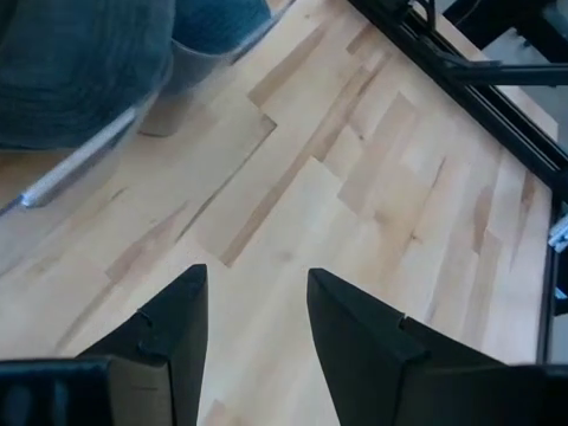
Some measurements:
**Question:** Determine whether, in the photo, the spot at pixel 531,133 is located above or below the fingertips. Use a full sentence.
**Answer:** In the photo, the spot at pixel 531,133 is above the fingertips.

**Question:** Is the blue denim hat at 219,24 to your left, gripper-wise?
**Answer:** yes

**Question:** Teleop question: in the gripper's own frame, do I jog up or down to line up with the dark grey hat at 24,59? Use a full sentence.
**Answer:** To aim directly at the dark grey hat at 24,59, the end effector must shift, in its own frame, up.

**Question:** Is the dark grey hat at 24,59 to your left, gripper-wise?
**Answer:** yes

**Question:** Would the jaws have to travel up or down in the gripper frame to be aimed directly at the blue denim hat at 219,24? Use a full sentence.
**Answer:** To aim directly at the blue denim hat at 219,24, the end effector must shift, in its own frame, up.

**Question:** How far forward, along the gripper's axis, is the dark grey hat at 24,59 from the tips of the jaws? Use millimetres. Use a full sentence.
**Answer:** In the pointing direction, the distance still to close between the jaws and the dark grey hat at 24,59 is 110 millimetres.

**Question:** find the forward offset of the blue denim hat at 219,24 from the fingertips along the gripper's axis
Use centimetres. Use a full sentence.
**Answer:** The fingertips would come level with the blue denim hat at 219,24 after a forward move of 19.1 centimetres.

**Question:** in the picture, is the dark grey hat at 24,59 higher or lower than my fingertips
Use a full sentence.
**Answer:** In the picture, the dark grey hat at 24,59 appears higher than the fingertips.

